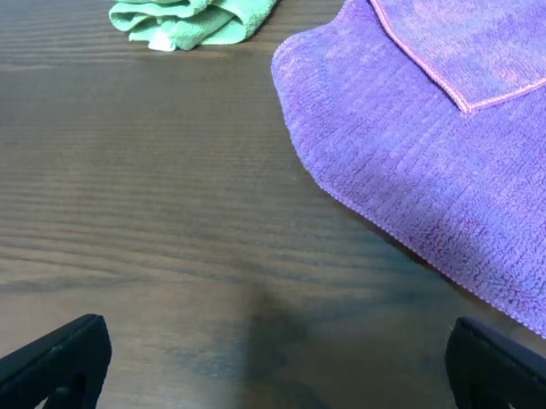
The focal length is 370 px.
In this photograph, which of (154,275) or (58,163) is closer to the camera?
(154,275)

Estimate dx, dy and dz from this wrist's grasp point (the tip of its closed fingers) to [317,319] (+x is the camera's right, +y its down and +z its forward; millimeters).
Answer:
(22, 22, 82)

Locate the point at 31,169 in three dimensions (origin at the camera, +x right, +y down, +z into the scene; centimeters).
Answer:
(-16.9, -2.4, 25.6)

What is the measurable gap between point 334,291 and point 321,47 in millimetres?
179

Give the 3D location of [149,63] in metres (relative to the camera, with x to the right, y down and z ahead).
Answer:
(-0.100, -0.114, 0.297)

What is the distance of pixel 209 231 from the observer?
211mm

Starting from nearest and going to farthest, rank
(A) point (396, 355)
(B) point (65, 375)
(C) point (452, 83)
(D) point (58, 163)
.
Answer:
(B) point (65, 375)
(A) point (396, 355)
(C) point (452, 83)
(D) point (58, 163)

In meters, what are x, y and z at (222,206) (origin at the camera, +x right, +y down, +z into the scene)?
(-0.030, 0.001, 0.218)

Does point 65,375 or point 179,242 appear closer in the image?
point 65,375

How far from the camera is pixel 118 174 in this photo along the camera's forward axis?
242 mm

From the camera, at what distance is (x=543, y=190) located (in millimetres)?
193

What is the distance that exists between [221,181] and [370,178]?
8.9cm

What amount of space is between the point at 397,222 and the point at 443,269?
33mm

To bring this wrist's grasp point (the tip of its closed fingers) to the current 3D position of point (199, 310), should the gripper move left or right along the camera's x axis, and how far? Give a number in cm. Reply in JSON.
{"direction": "left", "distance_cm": 3.7}

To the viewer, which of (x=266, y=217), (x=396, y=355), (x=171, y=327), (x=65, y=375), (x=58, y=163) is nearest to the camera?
(x=65, y=375)

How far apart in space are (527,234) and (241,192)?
0.15 m

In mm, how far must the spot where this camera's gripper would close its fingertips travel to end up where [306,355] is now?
85

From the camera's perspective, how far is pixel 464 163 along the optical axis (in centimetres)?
20.8

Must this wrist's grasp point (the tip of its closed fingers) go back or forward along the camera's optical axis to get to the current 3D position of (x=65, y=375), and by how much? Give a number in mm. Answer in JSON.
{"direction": "back", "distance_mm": 18}

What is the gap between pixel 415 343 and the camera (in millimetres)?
166

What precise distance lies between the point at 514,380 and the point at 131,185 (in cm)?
22.0

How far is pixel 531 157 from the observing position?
204mm

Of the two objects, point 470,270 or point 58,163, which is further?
point 58,163

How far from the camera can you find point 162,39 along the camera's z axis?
0.975ft

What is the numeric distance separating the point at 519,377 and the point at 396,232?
0.420ft

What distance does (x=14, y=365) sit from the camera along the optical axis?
6.6 centimetres

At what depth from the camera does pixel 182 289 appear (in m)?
0.20
